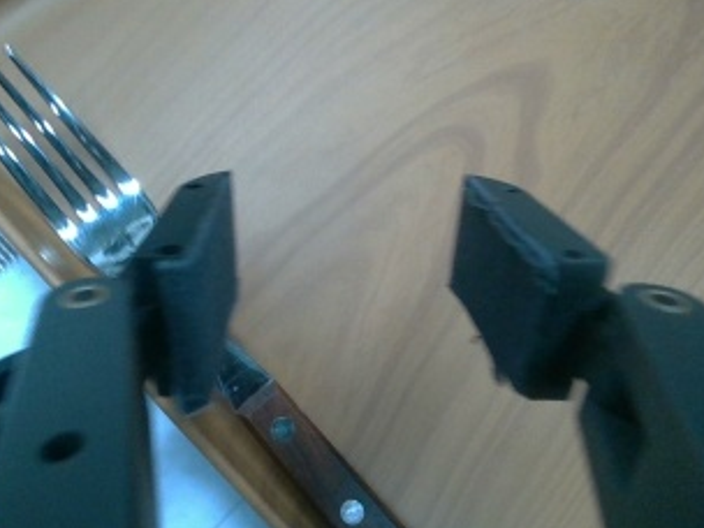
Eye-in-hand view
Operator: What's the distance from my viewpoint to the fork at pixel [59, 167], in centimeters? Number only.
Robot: 13.0
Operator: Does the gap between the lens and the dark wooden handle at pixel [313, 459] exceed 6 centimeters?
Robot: Yes
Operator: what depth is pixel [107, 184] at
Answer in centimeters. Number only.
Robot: 13.2
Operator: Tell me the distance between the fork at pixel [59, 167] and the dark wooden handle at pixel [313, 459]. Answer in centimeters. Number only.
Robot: 10.2
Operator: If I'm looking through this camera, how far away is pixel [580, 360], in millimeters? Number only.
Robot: 87
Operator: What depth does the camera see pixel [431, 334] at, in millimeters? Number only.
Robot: 146
